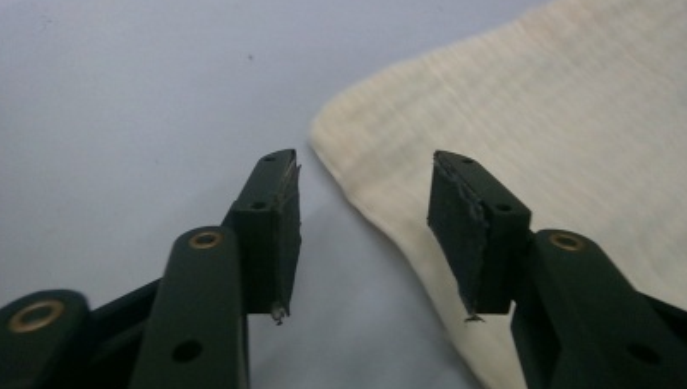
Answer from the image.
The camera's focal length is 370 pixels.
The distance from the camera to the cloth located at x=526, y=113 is fifteen centimetres.
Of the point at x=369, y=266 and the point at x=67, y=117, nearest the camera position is the point at x=369, y=266.
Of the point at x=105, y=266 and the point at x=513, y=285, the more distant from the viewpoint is the point at x=105, y=266.
